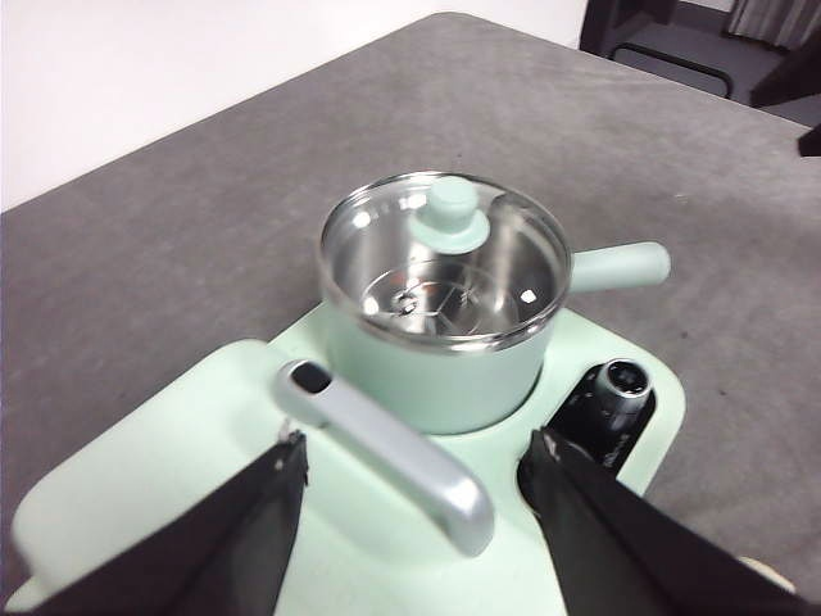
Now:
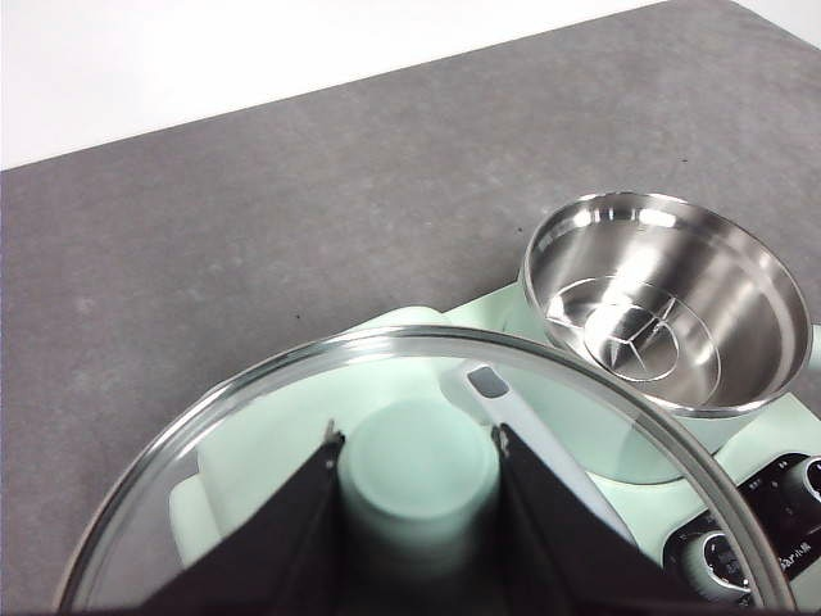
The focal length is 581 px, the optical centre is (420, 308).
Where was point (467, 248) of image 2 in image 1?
[284, 280]
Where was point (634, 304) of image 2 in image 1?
[433, 281]
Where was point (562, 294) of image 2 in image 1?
[371, 292]
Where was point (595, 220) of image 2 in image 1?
[374, 217]
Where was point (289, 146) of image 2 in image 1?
[73, 232]
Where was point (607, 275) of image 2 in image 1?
[403, 263]
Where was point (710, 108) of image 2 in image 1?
[469, 106]
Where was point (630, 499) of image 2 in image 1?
[476, 445]
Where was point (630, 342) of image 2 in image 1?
[439, 312]
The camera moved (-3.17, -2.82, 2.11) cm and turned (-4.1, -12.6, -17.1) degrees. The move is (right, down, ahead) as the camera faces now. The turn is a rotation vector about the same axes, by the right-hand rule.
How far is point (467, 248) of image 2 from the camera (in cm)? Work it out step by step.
In image 1: (284, 280)
Lens distortion: small
Without the rotation = (284, 280) rotated by (4.1, 12.6, 17.1) degrees = (432, 220)
Shift in x = 432 − 467 = -35 px
Pixels from centre = 432 − 420 = 12 px
Depth = (focal length × move right − pixels from centre × move ahead) / shift = (581 × (-3.17) − 12 × 2.11) / (-35) = (-1841.77 − 25.32) / (-35) = -1867.09 / (-35) = 53.3 cm
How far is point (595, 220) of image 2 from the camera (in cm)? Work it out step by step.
In image 1: (374, 217)
Lens distortion: small
Without the rotation = (374, 217) rotated by (4.1, 12.6, 17.1) degrees = (537, 182)
Shift in x = 537 − 595 = -58 px
Pixels from centre = 537 − 420 = 117 px
Depth = (focal length × move right − pixels from centre × move ahead) / shift = (581 × (-3.17) − 117 × 2.11) / (-58) = (-1841.77 − 246.87) / (-58) = -2088.64 / (-58) = 36.0 cm
